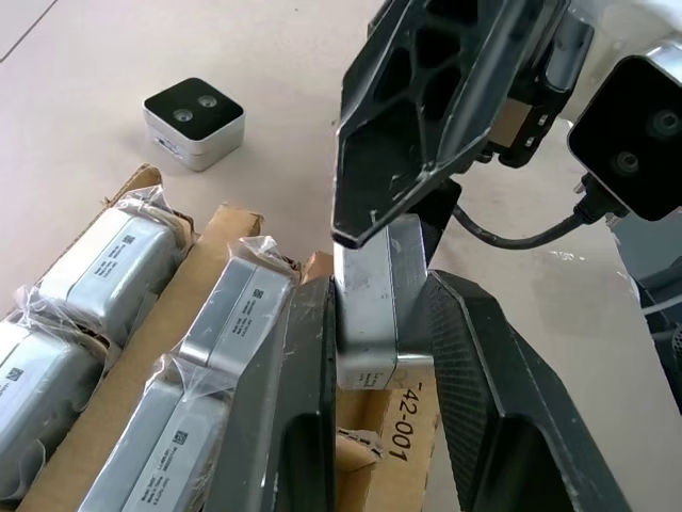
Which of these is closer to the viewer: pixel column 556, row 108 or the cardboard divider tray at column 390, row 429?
Looks like pixel column 556, row 108.

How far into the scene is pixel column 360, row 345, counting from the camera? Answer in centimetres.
The camera is 9.3 centimetres from pixel column 360, row 345.

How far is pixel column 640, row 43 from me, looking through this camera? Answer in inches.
Estimated at 4.5 inches.

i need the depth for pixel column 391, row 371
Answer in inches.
That's 3.8 inches.

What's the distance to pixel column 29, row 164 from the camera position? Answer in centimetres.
Roughly 19.0 centimetres.

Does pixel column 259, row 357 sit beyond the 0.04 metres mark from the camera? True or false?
true

